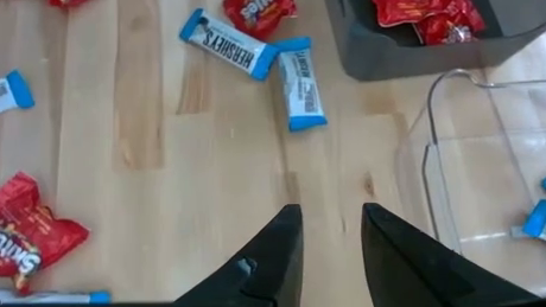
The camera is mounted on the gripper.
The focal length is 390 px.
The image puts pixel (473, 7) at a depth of 38.8 cm.
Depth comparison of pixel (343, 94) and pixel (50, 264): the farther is pixel (343, 94).
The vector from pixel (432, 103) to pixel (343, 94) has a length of 8.7 cm.
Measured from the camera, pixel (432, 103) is 36.0 cm away.
